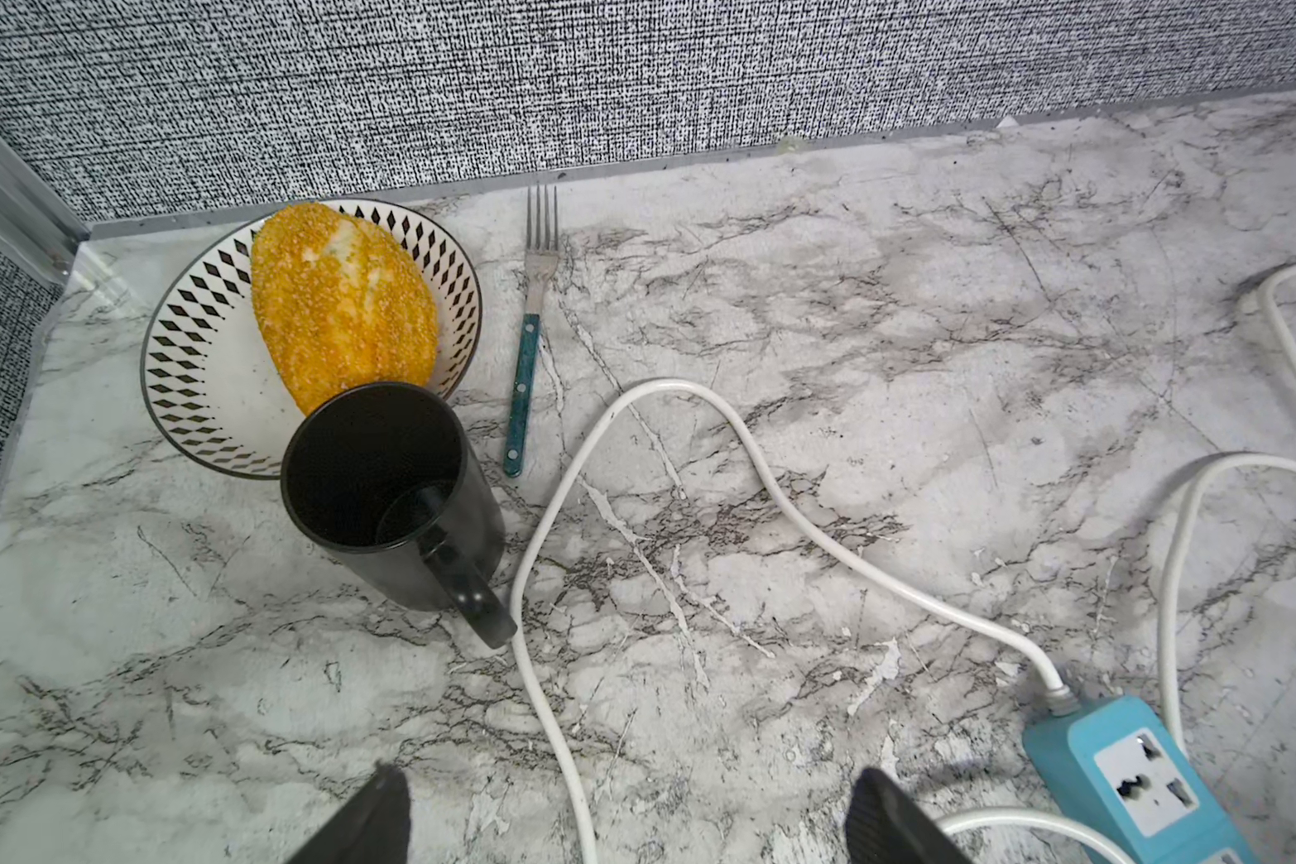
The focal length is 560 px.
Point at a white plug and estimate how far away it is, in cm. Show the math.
Location: (1137, 766)
Endpoints: (1119, 799), (1173, 763)
Span in the image = sqrt((1173 - 1119)^2 + (799 - 763)^2) = 65 px
Physical span: about 3.0 cm
Distance = focal length * physical span / span in the image = 560 * 3.0 / 65 = 25.8 cm
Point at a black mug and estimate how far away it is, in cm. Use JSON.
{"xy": [386, 494], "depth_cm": 31.4}
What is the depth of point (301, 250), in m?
0.314
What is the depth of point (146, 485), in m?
0.338
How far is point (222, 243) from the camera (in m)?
0.364
